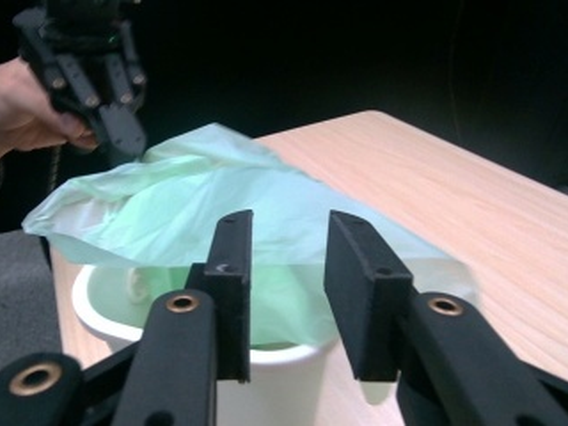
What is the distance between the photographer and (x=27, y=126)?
288mm

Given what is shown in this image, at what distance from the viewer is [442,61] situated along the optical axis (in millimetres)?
1566

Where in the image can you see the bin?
(267, 373)

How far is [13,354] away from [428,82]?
1.719 meters

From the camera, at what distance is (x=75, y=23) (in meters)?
0.248

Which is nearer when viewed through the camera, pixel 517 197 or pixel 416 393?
pixel 416 393

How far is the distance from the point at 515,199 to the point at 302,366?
18.38 inches

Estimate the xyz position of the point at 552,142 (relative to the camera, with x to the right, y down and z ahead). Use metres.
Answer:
(0.997, -0.261, 1.517)

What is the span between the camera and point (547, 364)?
321 millimetres

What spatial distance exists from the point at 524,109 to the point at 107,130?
1.660 meters

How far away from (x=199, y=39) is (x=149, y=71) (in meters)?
0.169

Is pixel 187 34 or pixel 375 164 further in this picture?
pixel 187 34

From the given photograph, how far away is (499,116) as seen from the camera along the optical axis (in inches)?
61.42

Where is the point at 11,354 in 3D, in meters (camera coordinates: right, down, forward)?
(-0.785, 0.408, 1.043)

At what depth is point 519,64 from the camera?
4.736ft

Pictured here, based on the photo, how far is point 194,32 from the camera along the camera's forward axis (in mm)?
1064

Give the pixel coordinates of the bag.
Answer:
(178,194)

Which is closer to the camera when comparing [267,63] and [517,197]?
[517,197]

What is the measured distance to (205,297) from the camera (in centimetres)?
6.9
